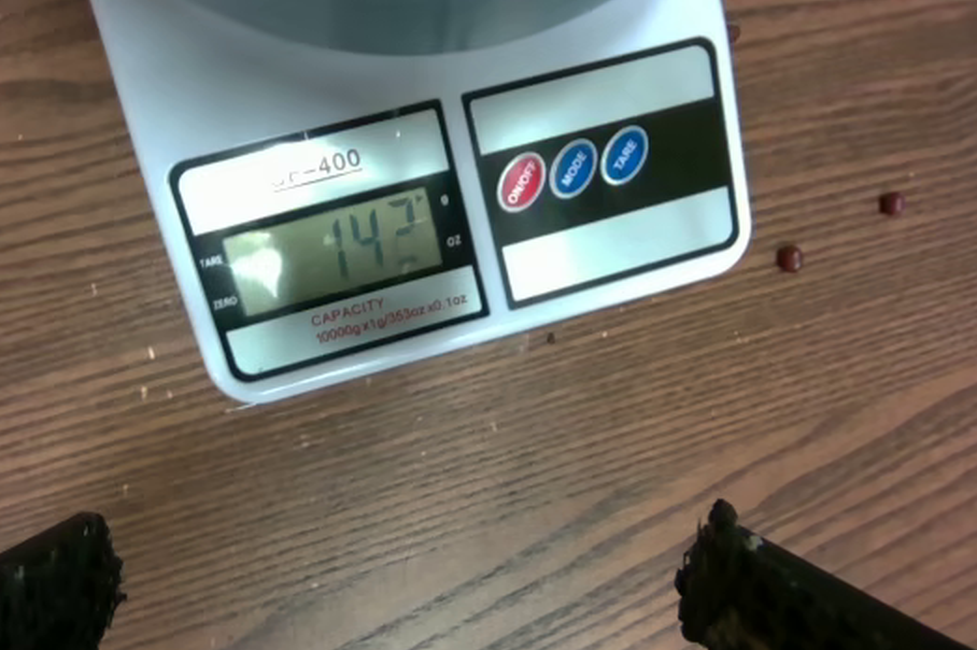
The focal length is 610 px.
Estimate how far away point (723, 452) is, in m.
0.185
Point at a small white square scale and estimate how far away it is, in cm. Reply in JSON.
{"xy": [426, 202], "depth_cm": 15.3}
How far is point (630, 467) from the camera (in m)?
0.182
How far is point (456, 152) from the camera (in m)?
0.152
